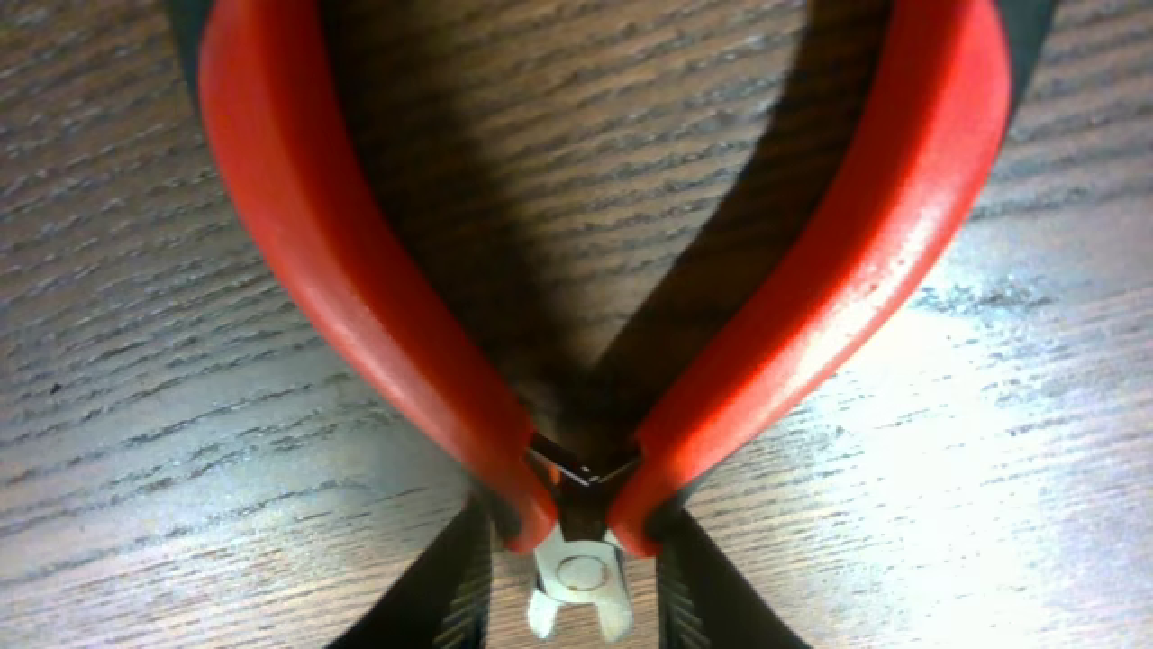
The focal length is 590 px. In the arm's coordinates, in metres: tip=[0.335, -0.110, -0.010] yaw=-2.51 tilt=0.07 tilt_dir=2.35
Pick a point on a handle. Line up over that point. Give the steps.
Handle: pixel (887, 222)
Going straight down, the gripper lands at: (569, 537)
Gap right in the picture ~ 0.032 m
Gap up in the picture ~ 0.057 m
Picture right, in the arm's axes = (cos(yaw), sin(yaw)) = (cos(-2.51), sin(-2.51)) = (-0.807, -0.590)
Picture up, in the arm's axes = (-sin(yaw), cos(yaw)) = (0.590, -0.807)
Move = gap right * picture right + gap up * picture up = 0.032 * (-0.807, -0.590) + 0.057 * (0.590, -0.807) = (0.008, -0.065) m
Target = tip + move = (0.335, -0.110) + (0.008, -0.065) = (0.343, -0.175) m
Distance to move = sqrt(0.008**2 + (-0.065)**2) = 0.065 m
Already lined up (within 0.02 m)? 0.065 >= 0.02, so no
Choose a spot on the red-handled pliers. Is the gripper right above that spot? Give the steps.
Red-handled pliers: pixel (962, 44)
Going straight down, the gripper lands at: (569, 537)
Gap right in the picture ~ 0.034 m
Gap up in the picture ~ 0.074 m
Picture right, in the arm's axes = (cos(yaw), sin(yaw)) = (cos(-2.51), sin(-2.51)) = (-0.807, -0.590)
Picture up, in the arm's axes = (-sin(yaw), cos(yaw)) = (0.590, -0.807)
Move = gap right * picture right + gap up * picture up = 0.034 * (-0.807, -0.590) + 0.074 * (0.590, -0.807) = (0.016, -0.080) m
Target = tip + move = (0.335, -0.110) + (0.016, -0.080) = (0.351, -0.190) m
Distance to move = sqrt(0.016**2 + (-0.080)**2) = 0.082 m
Lined up (within 0.02 m)? 0.082 >= 0.02, so no
